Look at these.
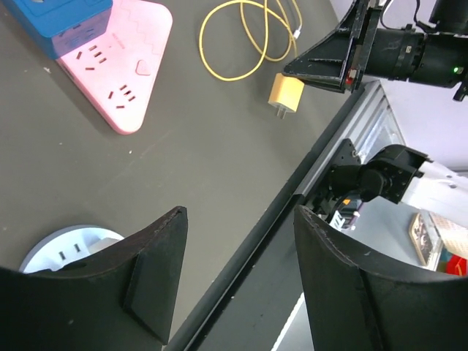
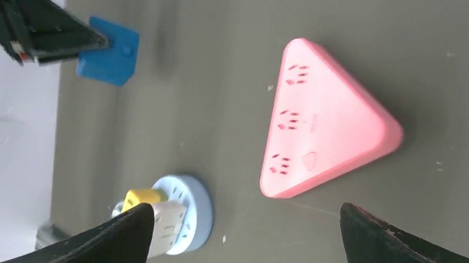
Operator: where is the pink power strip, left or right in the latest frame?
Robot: Right.
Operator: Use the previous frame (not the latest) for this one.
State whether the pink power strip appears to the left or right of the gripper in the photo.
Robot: Left.
